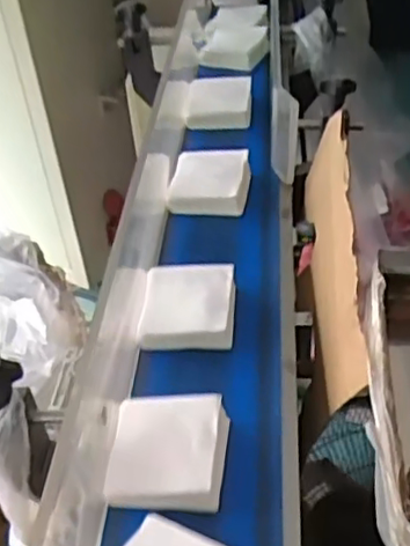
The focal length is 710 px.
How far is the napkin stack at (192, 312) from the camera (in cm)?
74.4
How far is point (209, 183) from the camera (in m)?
0.90
